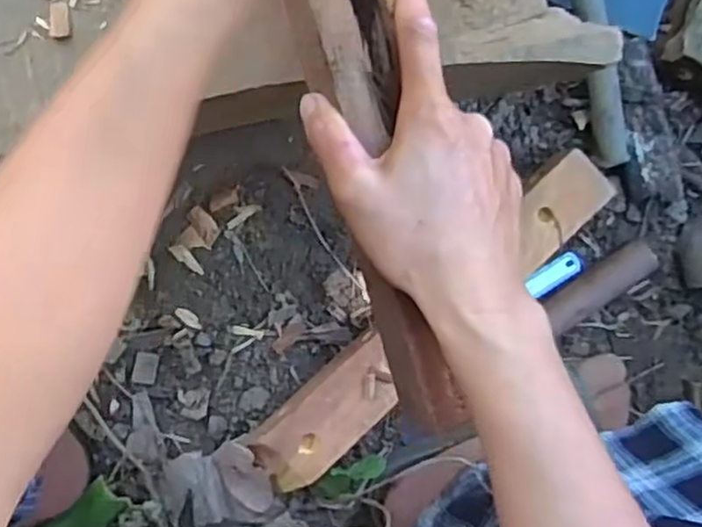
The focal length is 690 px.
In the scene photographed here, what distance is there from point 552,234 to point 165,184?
38.8 centimetres

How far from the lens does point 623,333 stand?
2.135ft

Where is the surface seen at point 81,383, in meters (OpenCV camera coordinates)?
(-0.098, 0.041, 0.255)

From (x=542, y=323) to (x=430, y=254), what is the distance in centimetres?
5.7

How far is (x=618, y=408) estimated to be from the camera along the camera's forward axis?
637 mm

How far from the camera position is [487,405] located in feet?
0.973

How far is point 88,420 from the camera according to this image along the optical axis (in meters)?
0.568

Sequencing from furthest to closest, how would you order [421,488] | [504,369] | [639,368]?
[639,368] > [421,488] > [504,369]

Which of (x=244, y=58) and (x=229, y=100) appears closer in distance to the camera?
(x=244, y=58)

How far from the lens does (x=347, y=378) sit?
1.802ft

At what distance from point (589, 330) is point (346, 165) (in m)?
0.412

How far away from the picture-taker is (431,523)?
1.787ft

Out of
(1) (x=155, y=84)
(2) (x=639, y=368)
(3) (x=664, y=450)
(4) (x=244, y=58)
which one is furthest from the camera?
(2) (x=639, y=368)

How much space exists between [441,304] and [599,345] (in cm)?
39.0

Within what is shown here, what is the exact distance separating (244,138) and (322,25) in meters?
0.250

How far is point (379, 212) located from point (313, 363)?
308 mm

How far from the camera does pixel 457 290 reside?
0.300 metres

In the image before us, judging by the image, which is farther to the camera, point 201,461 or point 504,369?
point 201,461

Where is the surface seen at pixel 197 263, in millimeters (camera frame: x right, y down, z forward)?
(-126, -3, 566)

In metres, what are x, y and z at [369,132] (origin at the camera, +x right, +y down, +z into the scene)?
(0.008, -0.064, 0.326)

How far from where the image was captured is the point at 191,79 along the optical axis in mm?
241

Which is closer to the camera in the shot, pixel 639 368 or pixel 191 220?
pixel 191 220

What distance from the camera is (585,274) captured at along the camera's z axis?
2.069 ft
